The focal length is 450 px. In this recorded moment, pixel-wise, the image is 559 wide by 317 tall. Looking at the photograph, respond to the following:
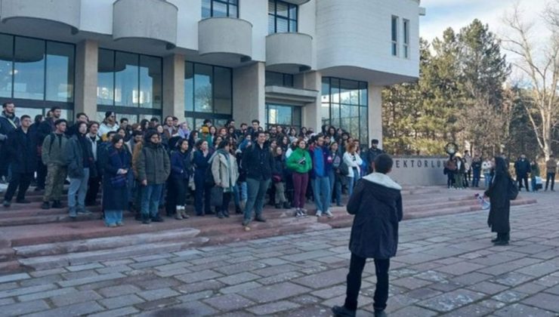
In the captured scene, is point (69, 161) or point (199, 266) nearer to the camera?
point (199, 266)

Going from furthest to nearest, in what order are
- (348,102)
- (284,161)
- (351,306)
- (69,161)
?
1. (348,102)
2. (284,161)
3. (69,161)
4. (351,306)

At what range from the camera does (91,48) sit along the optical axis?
1605 cm

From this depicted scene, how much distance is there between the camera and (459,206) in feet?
50.0

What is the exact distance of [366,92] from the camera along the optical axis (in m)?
24.4

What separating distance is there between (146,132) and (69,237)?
246 cm

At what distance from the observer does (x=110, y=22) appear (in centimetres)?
1555

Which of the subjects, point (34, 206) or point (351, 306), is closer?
point (351, 306)

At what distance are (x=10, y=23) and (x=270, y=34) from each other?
971 cm

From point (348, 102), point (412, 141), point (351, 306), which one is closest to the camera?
point (351, 306)

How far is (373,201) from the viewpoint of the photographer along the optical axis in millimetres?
4637

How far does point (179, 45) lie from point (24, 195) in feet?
29.6

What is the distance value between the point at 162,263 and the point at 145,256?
2.30 feet

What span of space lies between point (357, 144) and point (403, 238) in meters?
3.90

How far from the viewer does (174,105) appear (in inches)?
702

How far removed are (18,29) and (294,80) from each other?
1174 cm

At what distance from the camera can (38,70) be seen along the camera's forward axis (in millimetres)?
16062

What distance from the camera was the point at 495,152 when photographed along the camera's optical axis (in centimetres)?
3997

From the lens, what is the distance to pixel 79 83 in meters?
16.2

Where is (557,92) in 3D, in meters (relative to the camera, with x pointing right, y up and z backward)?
(25.42, 6.05, -41.53)

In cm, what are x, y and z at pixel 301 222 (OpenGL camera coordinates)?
(52, -149, -1056)

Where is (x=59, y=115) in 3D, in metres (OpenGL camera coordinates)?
(-5.07, 0.98, -10.45)

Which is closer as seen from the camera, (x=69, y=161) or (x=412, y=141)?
(x=69, y=161)
